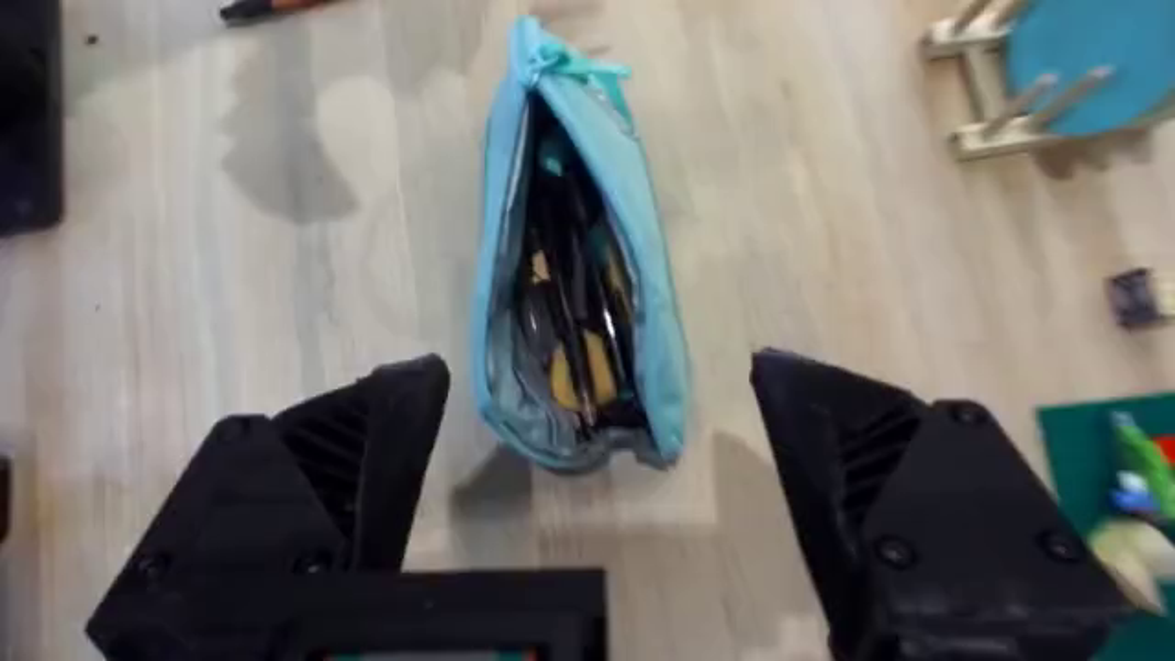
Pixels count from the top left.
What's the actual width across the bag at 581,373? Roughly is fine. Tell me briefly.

The bag at 581,373: about 0.08 metres.

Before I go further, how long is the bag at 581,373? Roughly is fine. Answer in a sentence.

It's 0.20 metres long.

